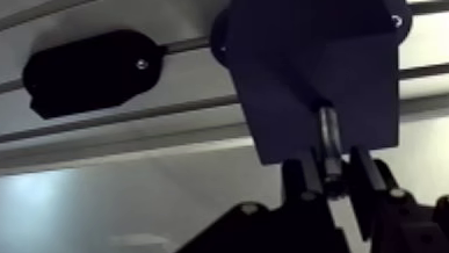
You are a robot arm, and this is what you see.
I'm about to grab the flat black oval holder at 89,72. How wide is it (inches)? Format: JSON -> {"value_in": 1.8}
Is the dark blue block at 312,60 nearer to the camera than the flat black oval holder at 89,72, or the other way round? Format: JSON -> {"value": "dark blue block"}
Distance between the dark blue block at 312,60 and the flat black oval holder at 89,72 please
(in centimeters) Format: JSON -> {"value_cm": 14.7}
